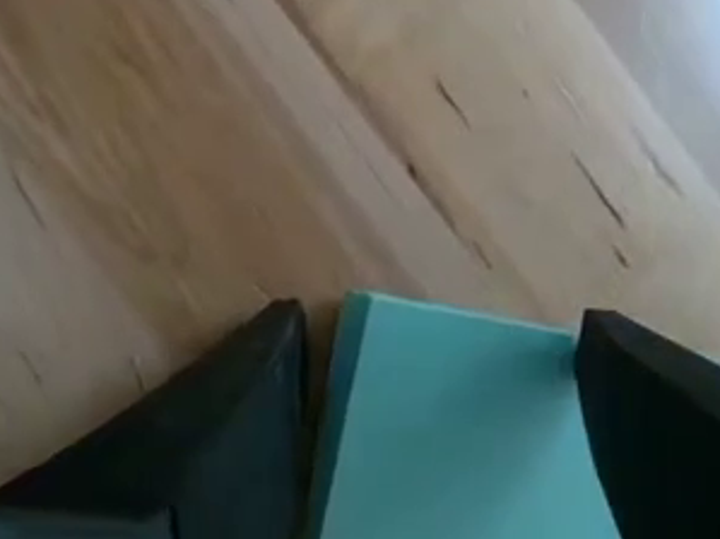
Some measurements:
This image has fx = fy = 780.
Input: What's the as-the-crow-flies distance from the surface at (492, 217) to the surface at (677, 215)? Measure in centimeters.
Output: 3.3
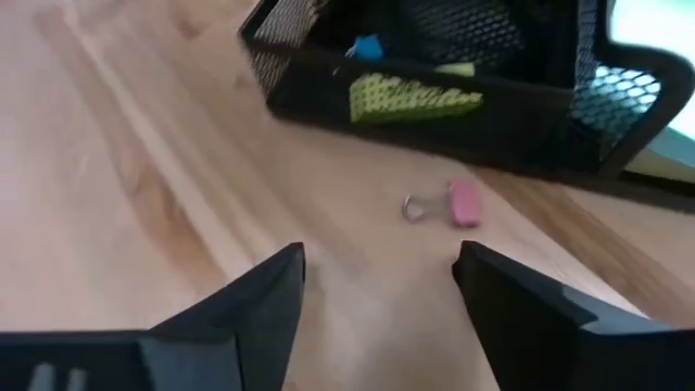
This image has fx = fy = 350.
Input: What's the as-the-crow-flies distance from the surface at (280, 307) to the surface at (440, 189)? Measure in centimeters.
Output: 7.5
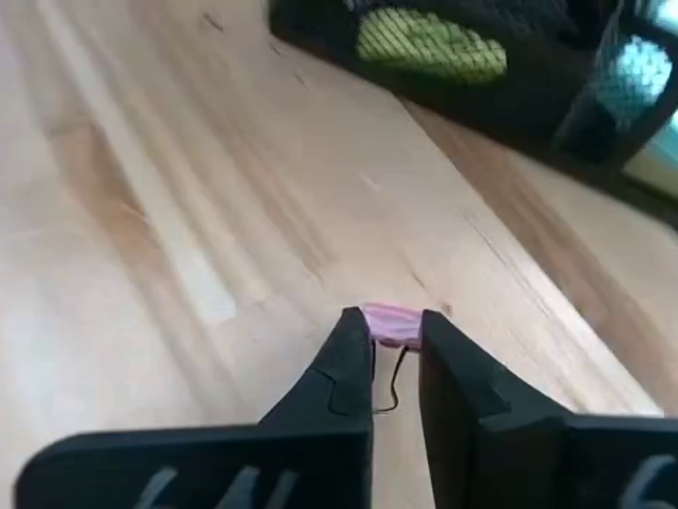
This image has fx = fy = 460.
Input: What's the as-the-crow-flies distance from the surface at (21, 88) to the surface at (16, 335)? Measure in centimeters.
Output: 8.0
